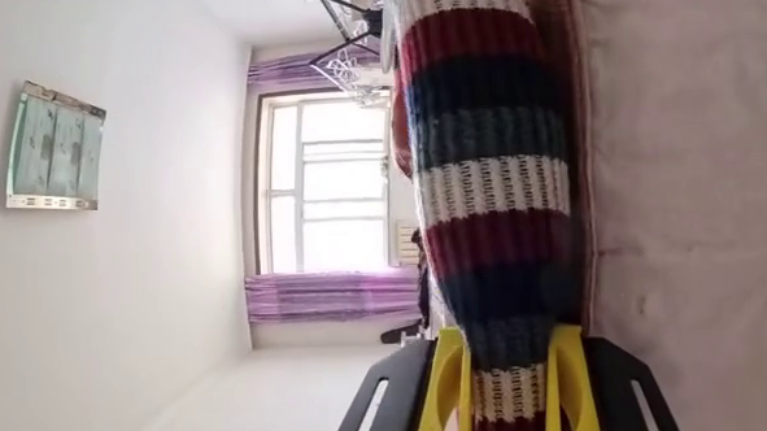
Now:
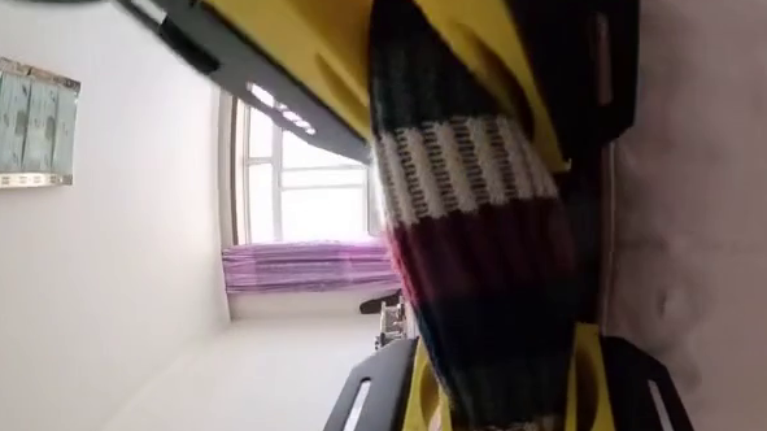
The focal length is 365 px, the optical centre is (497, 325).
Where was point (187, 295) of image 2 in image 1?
[210, 321]
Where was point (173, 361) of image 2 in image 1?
[194, 385]
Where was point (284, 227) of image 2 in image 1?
[306, 258]
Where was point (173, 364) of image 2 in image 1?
[194, 388]
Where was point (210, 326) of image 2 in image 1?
[232, 353]
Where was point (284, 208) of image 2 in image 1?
[306, 239]
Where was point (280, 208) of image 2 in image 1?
[302, 239]
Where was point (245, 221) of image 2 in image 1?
[268, 251]
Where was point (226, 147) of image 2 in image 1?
[249, 179]
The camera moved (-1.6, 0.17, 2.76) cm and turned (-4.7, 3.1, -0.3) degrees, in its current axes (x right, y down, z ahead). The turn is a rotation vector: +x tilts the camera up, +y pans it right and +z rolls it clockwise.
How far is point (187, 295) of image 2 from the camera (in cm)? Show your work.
In image 1: (210, 321)
Lens distortion: too large to triangulate
Depth by eye ~ 319.2 cm
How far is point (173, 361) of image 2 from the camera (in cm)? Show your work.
In image 1: (194, 385)
Lens distortion: too large to triangulate
Depth by eye ~ 293.1 cm
